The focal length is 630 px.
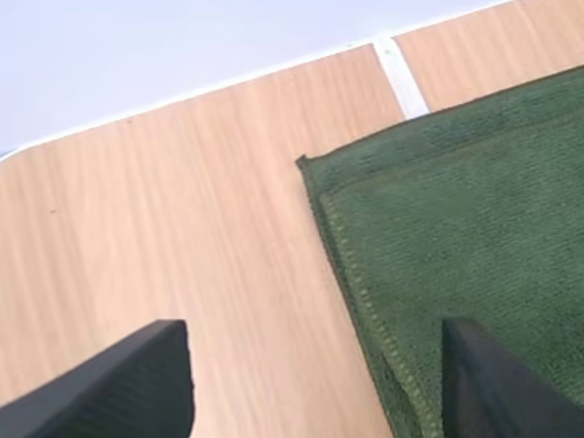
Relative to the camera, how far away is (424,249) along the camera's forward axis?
24.2 cm

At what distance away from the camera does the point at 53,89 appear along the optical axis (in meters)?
0.26

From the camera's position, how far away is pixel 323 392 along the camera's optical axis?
0.23 m

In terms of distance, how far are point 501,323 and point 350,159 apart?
0.09m

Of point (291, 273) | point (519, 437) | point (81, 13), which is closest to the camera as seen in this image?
point (519, 437)

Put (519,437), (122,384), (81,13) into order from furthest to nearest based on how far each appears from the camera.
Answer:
(81,13)
(122,384)
(519,437)

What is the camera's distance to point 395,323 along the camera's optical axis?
236 millimetres

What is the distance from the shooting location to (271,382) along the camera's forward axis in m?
0.24

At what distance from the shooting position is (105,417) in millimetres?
92

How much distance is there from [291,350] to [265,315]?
0.02 meters

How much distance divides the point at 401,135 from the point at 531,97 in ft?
0.20

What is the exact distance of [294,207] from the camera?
254 mm

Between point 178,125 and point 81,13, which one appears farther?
point 178,125

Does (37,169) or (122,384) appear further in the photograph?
(37,169)

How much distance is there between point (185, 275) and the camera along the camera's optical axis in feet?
0.82

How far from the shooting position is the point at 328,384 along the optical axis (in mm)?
235

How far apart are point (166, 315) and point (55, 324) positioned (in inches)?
1.61

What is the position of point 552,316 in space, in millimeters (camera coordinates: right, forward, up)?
(101, 232, -38)

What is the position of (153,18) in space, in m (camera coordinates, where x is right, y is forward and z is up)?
(-0.051, 0.236, 0.074)

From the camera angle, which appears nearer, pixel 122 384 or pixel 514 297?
pixel 122 384

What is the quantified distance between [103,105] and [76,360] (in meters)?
0.10

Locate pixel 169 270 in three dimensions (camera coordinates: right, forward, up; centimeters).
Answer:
(-4.6, 25.1, -2.0)
